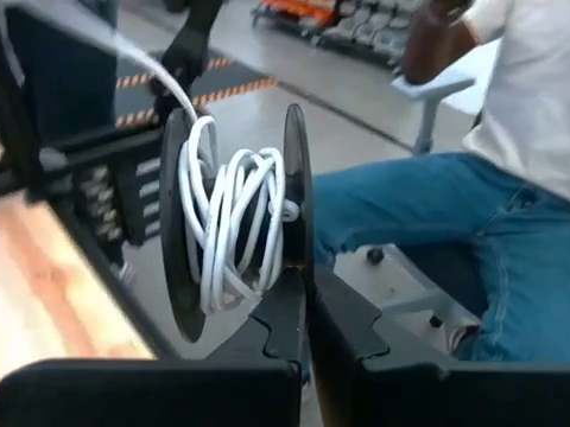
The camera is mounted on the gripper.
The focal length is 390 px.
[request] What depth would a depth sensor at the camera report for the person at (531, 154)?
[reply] 0.58 m
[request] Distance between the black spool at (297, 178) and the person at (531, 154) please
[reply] 0.60 m
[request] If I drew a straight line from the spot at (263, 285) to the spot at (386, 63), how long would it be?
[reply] 3.44 m
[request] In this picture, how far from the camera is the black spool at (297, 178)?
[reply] 0.11 m
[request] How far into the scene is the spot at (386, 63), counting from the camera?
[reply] 3.20 m
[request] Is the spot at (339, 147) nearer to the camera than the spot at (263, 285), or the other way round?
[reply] the spot at (263, 285)
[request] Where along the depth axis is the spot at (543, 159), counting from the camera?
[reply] 0.57 m
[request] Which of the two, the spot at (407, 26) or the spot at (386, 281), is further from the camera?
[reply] the spot at (407, 26)
